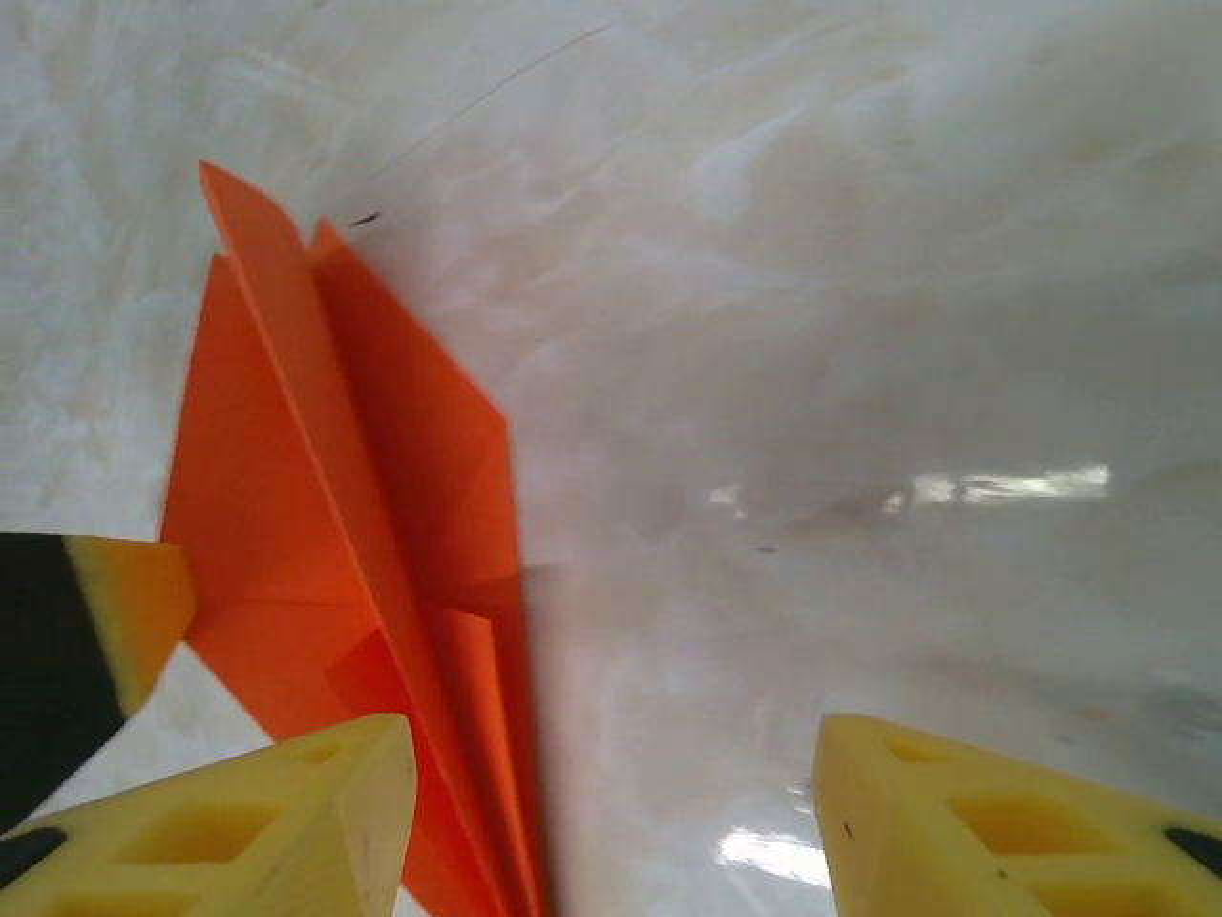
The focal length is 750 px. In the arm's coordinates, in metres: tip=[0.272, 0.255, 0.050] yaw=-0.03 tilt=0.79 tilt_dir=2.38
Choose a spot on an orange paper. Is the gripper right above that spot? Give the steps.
Orange paper: pixel (340, 497)
Where the gripper would land: (768, 682)
Offset right in the picture ≈ -0.085 m
Offset up in the picture ≈ 0.032 m
Picture right, in the arm's axes = (cos(yaw), sin(yaw)) = (cos(-0.03), sin(-0.03)) = (1.000, -0.030)
Picture up, in the arm's axes = (-sin(yaw), cos(yaw)) = (0.030, 1.000)
Move = offset right × picture right + offset up × picture up = -0.085 × (1.000, -0.030) + 0.032 × (0.030, 1.000) = (-0.084, 0.035) m
New position = tip + move = (0.272, 0.255) + (-0.084, 0.035) = (0.188, 0.290) m
Length of the move = √((-0.084)² + 0.035²) = 0.091 m
Lined up (within 0.02 m)? 0.091 ≥ 0.02, so no
